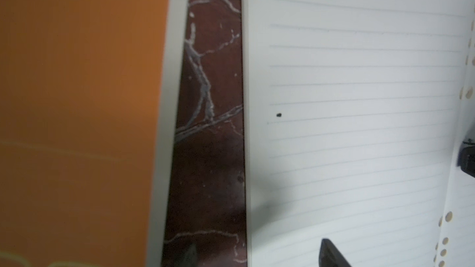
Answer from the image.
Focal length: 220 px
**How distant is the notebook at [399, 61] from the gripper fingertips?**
The notebook at [399, 61] lies roughly 120 millimetres from the fingertips.

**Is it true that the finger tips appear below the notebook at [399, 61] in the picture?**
Yes.

